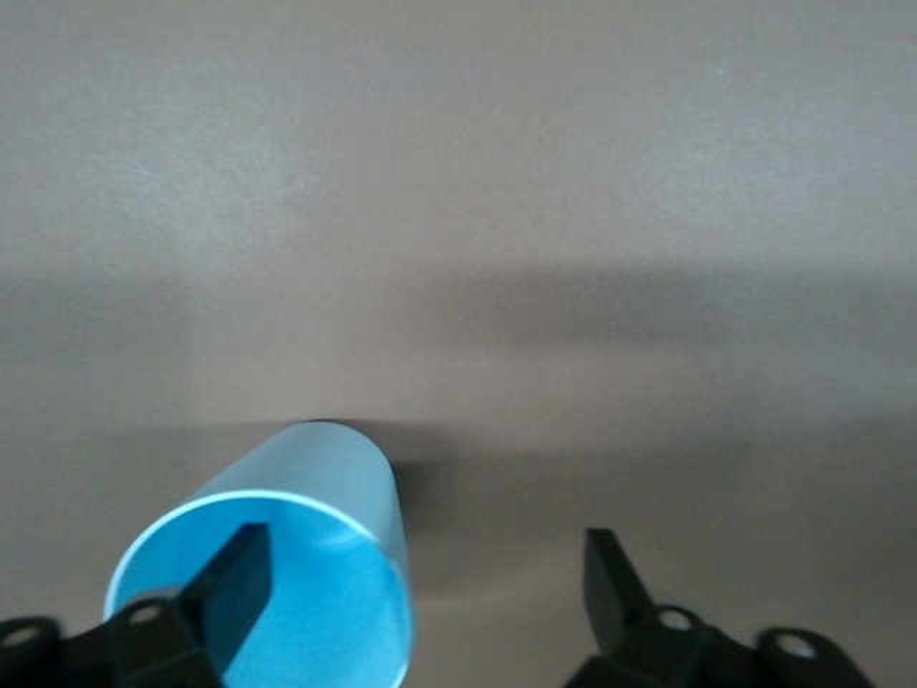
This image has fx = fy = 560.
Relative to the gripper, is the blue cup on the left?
Yes.
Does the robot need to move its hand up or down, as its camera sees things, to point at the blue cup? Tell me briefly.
Nudge it down.
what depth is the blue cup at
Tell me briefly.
Around 0.187 metres.
